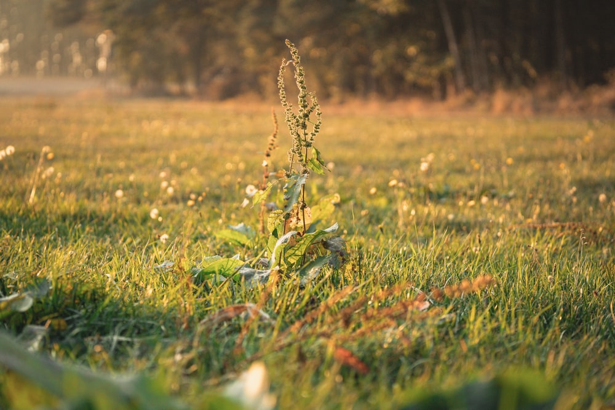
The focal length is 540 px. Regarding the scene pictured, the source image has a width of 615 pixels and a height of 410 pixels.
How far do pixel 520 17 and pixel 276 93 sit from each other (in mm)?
13707

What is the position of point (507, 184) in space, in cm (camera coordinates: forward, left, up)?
(540, -201, 21)

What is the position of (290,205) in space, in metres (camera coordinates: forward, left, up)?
(2.23, 0.07, 0.00)

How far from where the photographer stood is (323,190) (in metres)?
5.26

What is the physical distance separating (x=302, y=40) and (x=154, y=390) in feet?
101

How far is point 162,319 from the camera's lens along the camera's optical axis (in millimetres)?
1915

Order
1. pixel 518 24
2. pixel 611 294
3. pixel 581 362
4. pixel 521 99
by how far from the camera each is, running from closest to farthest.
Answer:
pixel 581 362 < pixel 611 294 < pixel 521 99 < pixel 518 24

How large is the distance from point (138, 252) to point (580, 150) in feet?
23.2

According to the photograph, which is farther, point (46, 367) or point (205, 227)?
point (205, 227)

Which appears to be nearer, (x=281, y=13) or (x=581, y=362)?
(x=581, y=362)

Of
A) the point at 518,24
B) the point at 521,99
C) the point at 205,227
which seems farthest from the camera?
the point at 518,24

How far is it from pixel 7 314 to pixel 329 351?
108 centimetres

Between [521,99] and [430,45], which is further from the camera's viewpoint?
[430,45]

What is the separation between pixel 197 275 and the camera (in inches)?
88.9

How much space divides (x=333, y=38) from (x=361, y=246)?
28940 mm

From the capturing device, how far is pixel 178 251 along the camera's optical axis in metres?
2.88

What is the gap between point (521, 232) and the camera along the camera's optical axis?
3576mm

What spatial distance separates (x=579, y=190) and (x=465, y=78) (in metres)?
23.5

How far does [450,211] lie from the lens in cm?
434

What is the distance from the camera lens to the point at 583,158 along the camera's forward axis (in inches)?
287

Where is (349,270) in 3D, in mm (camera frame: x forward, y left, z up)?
(2434, -191, -298)

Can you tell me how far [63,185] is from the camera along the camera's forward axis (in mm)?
4879

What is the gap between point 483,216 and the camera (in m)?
4.12
